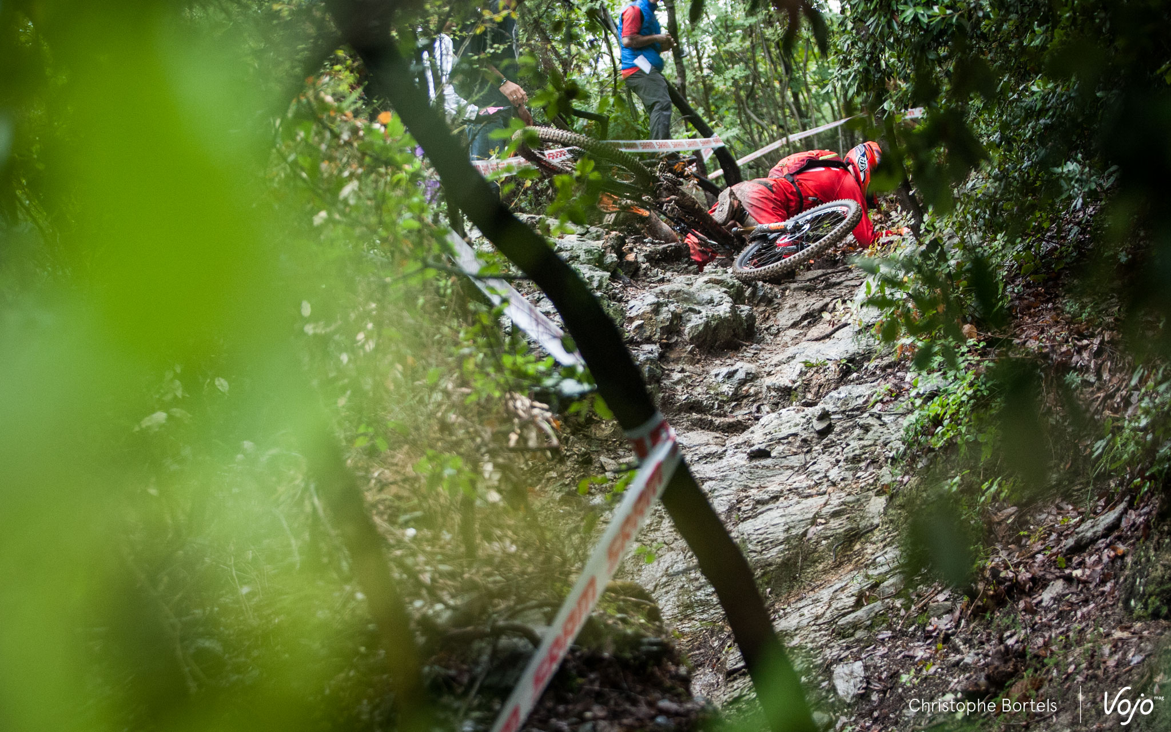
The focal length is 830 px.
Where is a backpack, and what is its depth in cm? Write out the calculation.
Location: (805, 164)
Endpoints: (769, 177), (840, 157)
Size in pixels = √((840 − 769)² + (177 − 157)²) = 74 px
Real size ≈ 37.7 cm
Depth = focal length × real size ÷ size in pixels = 830 × 37.7 ÷ 74 = 422.9 cm
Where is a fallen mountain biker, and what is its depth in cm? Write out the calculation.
Location: (799, 193)
Endpoints: (689, 235), (881, 156)
Size in pixels = √((881 − 689)² + (235 − 156)²) = 208 px
Real size ≈ 106.6 cm
Depth = focal length × real size ÷ size in pixels = 830 × 106.6 ÷ 208 = 425.4 cm
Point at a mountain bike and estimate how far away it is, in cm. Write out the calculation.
Location: (696, 219)
Endpoints: (513, 137), (827, 250)
Size in pixels = √((827 − 513)² + (250 − 137)²) = 334 px
Real size ≈ 163.8 cm
Depth = focal length × real size ÷ size in pixels = 830 × 163.8 ÷ 334 = 407.0 cm
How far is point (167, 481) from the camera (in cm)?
141.7
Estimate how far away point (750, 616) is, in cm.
161.5
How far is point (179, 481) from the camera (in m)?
1.425
